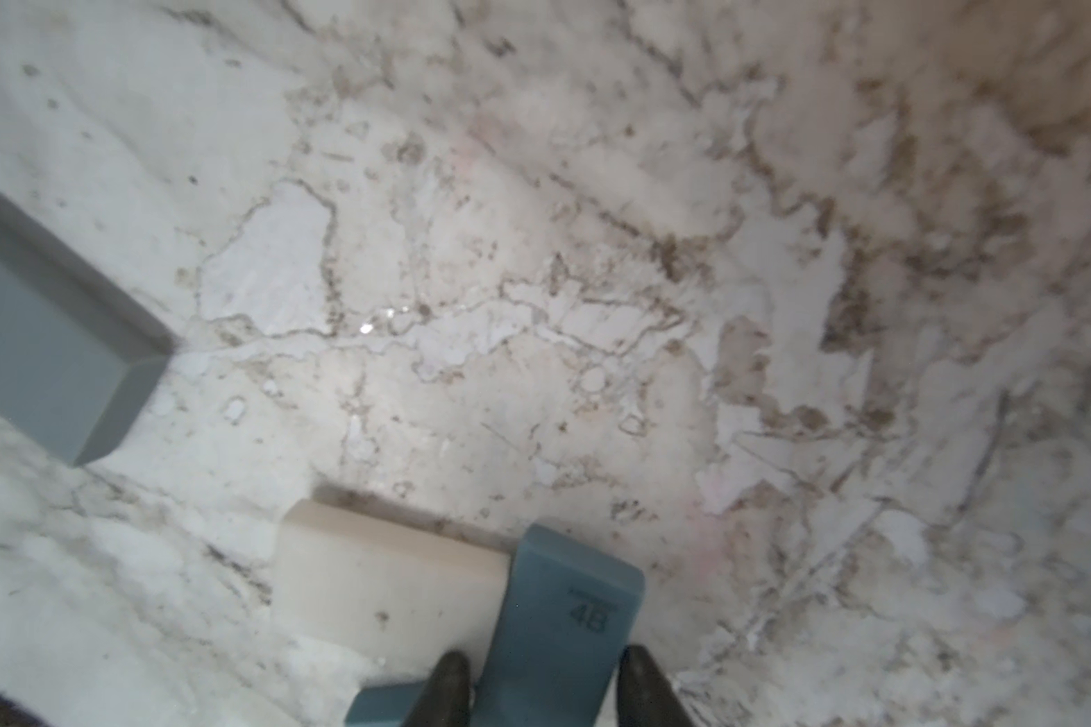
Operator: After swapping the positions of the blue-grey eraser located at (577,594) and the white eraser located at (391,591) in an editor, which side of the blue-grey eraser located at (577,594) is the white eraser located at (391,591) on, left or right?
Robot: right
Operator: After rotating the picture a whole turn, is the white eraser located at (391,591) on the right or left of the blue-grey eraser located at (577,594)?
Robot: left
